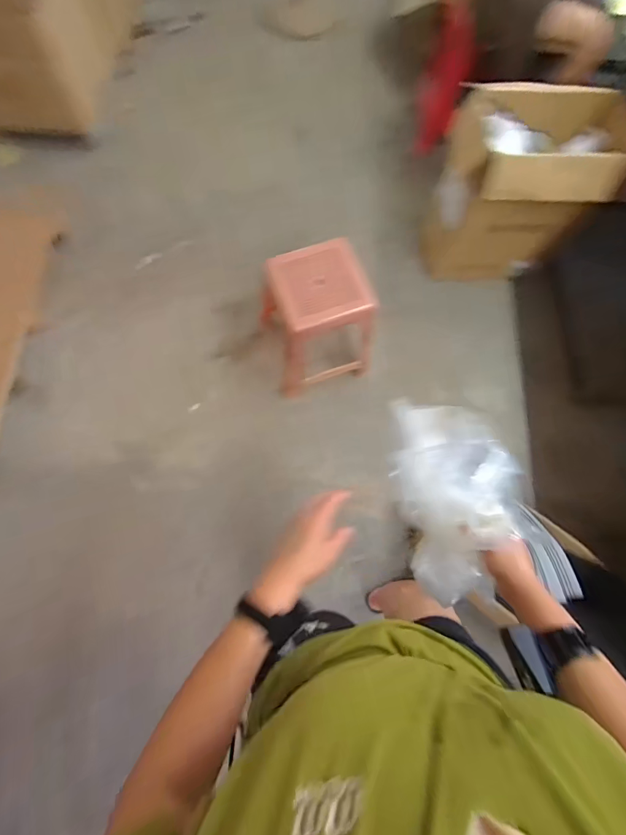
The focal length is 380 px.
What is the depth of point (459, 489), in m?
0.58
